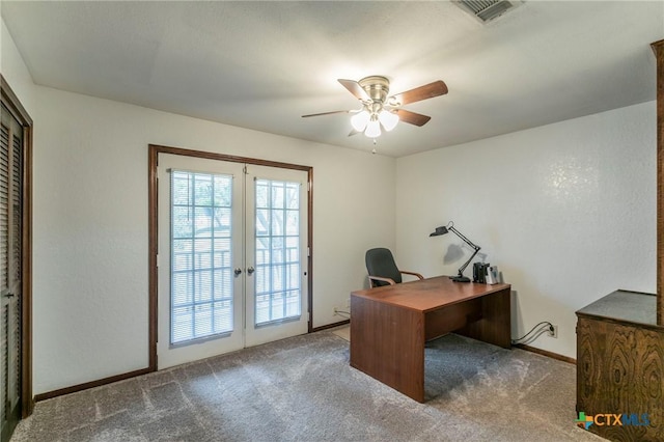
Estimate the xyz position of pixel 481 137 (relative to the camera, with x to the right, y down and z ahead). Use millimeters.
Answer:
(1759, -980, 3699)

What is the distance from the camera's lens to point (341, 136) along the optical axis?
370 cm

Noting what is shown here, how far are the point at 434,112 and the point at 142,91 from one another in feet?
8.07

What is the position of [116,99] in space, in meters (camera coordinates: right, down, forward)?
(-1.79, -1.01, 2.62)

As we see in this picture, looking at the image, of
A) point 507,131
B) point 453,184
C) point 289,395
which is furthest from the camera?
point 453,184

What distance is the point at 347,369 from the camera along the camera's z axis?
290 cm

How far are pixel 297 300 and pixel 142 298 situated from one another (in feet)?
5.32

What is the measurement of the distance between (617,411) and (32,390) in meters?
3.95

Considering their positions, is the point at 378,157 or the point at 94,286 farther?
the point at 378,157

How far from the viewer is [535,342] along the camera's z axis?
331 cm

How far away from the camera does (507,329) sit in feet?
11.1

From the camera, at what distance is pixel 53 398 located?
2.38 m

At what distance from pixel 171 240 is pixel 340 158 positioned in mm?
2289

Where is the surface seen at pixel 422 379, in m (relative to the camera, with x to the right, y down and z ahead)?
(0.68, 1.19, 2.37)

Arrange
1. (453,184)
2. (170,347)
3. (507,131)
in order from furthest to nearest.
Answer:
(453,184) → (507,131) → (170,347)

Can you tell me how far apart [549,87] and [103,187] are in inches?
142

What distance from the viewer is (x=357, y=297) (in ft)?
9.55

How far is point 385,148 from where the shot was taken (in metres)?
4.28

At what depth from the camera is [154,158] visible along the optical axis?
9.29 feet

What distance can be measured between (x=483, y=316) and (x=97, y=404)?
3.68 metres

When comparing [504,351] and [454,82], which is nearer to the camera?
[454,82]

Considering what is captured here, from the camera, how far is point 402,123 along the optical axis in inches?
127

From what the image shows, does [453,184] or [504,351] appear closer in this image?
[504,351]
